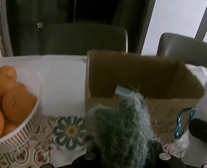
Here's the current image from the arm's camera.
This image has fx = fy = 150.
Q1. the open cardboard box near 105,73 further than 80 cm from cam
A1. no

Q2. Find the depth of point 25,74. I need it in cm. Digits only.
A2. 38.6

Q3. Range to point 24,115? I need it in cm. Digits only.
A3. 25.1

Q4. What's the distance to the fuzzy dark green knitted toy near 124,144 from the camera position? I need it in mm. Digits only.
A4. 72

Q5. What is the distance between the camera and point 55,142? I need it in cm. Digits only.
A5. 30.0

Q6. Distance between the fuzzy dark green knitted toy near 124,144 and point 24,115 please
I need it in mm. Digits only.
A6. 246

